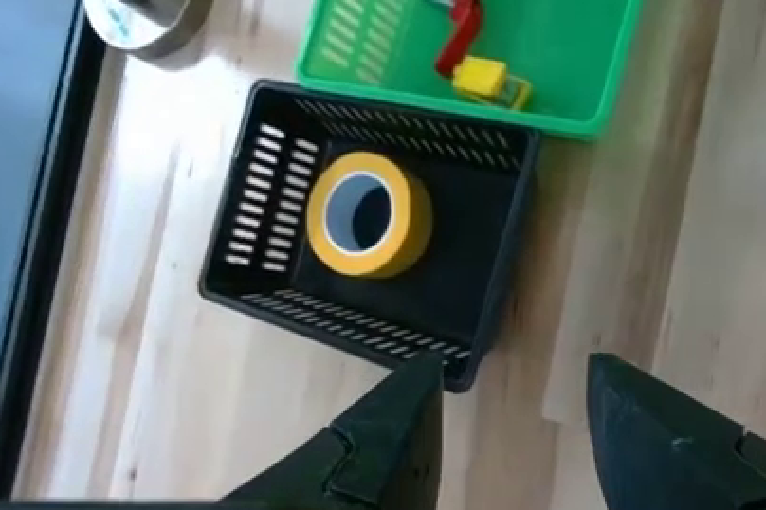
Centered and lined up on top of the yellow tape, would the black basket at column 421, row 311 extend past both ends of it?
Yes
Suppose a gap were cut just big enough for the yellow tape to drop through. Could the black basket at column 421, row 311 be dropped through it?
No
